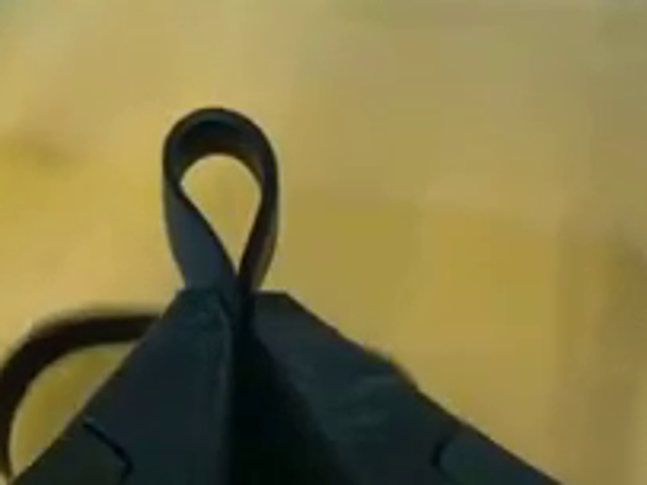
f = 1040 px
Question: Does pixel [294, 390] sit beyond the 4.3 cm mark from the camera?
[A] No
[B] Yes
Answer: B

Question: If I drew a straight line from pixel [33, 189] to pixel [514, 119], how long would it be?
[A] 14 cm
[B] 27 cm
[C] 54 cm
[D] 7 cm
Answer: A

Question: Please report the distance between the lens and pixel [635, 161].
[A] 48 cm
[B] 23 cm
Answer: B

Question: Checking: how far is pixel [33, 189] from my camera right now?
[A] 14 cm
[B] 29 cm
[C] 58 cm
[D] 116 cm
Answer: B

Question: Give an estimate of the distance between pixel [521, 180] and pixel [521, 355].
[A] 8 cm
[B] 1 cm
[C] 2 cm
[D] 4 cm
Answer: D

